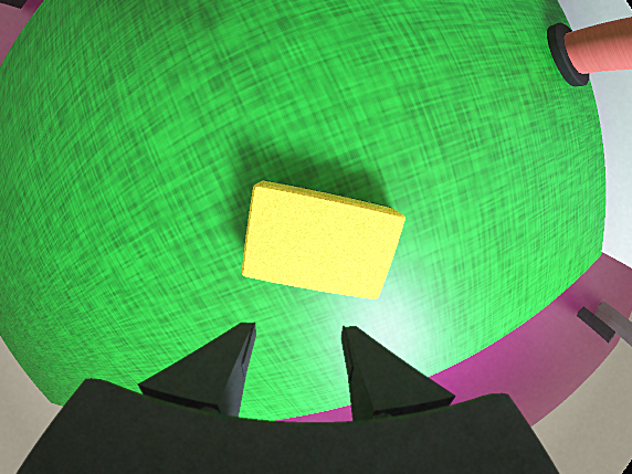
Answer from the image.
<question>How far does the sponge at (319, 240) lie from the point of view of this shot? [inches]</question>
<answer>approx. 7.1 in</answer>
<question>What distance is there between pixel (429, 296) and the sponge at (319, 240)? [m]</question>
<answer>approx. 0.142 m</answer>
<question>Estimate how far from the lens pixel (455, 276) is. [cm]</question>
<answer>approx. 23.0 cm</answer>
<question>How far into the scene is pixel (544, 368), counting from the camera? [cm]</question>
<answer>approx. 139.5 cm</answer>
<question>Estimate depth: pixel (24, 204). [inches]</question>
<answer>approx. 7.1 in</answer>
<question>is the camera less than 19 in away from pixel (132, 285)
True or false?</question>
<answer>true</answer>
